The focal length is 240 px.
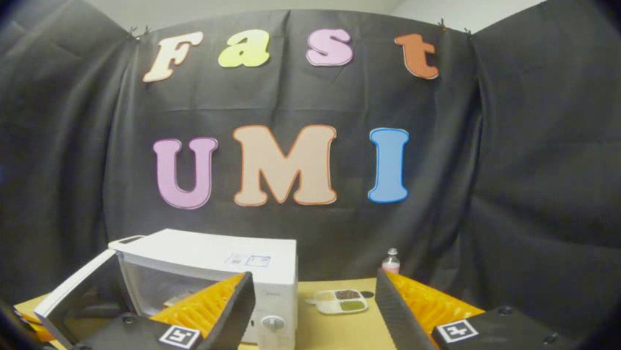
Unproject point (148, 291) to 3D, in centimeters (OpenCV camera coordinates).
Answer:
(-44.3, 36.1, 45.8)

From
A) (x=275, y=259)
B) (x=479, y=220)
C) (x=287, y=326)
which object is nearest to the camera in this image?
(x=287, y=326)

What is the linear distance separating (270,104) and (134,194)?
0.80 m

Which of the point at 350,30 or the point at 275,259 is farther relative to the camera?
the point at 350,30

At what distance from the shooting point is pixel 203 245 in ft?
1.98

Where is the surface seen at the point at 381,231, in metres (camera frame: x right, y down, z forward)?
(0.295, 0.267, 0.943)

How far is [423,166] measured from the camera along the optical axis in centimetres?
94.3

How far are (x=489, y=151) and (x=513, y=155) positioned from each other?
14.3cm

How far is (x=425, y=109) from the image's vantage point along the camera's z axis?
3.132ft

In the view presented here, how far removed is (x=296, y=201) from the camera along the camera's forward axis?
3.047 ft

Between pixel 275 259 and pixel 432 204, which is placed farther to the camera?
pixel 432 204

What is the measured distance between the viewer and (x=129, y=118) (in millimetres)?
898

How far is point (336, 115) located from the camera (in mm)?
946

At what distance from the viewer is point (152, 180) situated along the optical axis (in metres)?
0.91

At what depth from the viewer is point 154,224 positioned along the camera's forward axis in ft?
2.98

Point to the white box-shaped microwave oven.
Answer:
(208,280)

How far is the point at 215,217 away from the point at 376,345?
0.79 meters

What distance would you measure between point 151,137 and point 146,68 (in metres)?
0.47

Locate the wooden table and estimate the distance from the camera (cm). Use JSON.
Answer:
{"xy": [341, 348], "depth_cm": 46.7}
